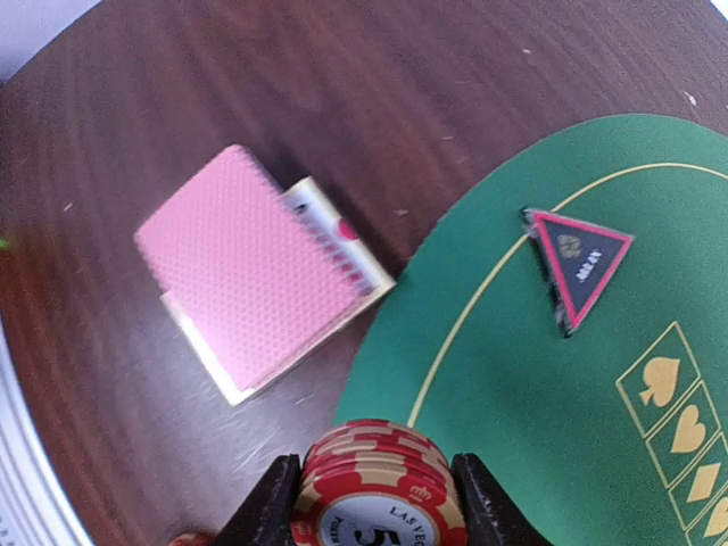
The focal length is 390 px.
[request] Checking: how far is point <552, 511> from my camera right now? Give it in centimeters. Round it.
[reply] I'd estimate 16cm.
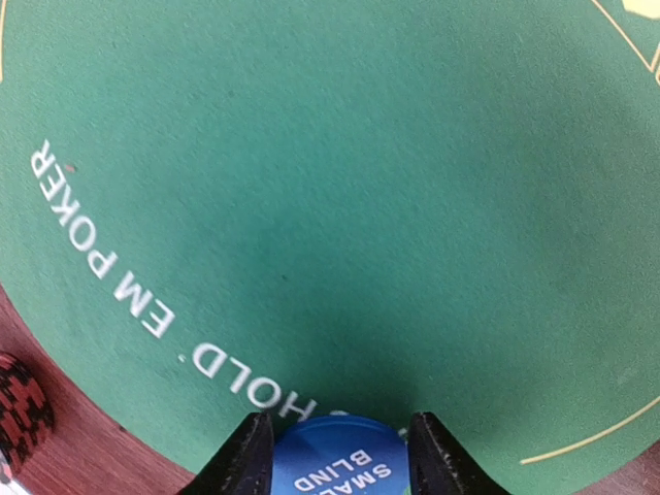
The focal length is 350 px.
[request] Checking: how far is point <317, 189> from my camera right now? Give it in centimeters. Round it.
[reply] I'd estimate 8cm.
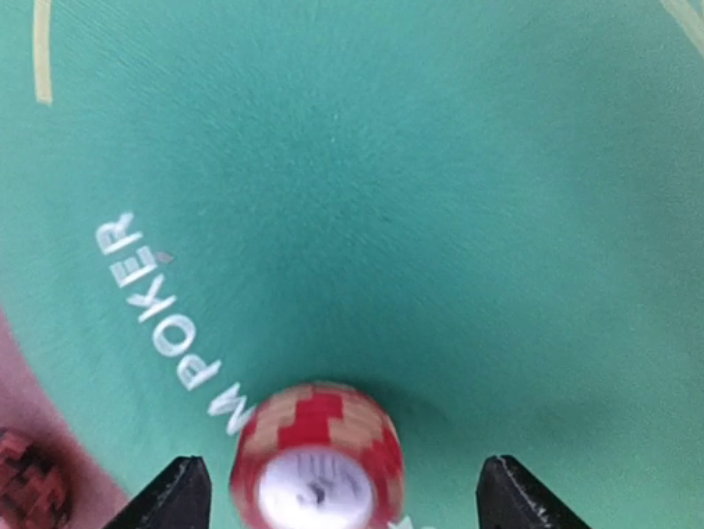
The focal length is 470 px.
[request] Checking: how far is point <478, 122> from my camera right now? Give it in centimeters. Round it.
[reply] I'd estimate 11cm.
